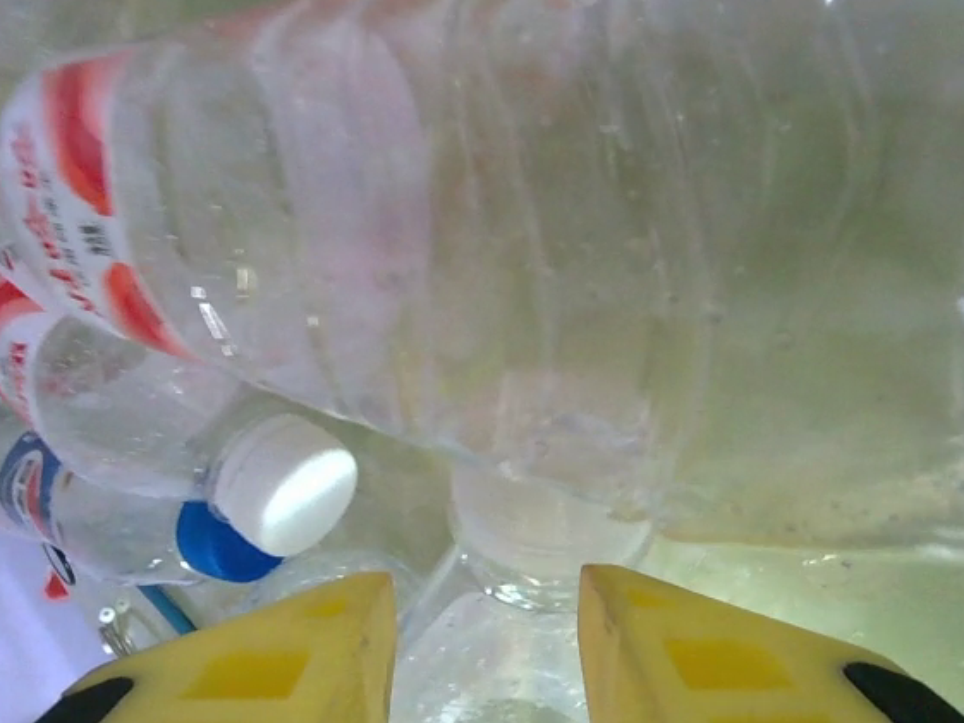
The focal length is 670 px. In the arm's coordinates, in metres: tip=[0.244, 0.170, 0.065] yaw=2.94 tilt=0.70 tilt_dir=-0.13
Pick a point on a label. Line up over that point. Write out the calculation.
Label: at (50, 158)
Spot straight below the gripper: (663, 427)
Error right in the picture ≈ -0.082 m
Error up in the picture ≈ 0.054 m
Picture right, in the arm's axes = (cos(yaw), sin(yaw)) = (cos(2.94), sin(2.94)) = (-0.980, 0.200)
Picture up, in the arm's axes = (-sin(yaw), cos(yaw)) = (-0.200, -0.980)
Move = error right · picture right + error up · picture up = -0.082 · (-0.980, 0.200) + 0.054 · (-0.200, -0.980) = (0.070, -0.069) m
Target = tip + move = (0.244, 0.170) + (0.070, -0.069) = (0.314, 0.101) m
Distance to move = √(0.070² + (-0.069)²) = 0.098 m
Lined up to begin with (within 0.02 m)? 0.098 ≥ 0.02, so no
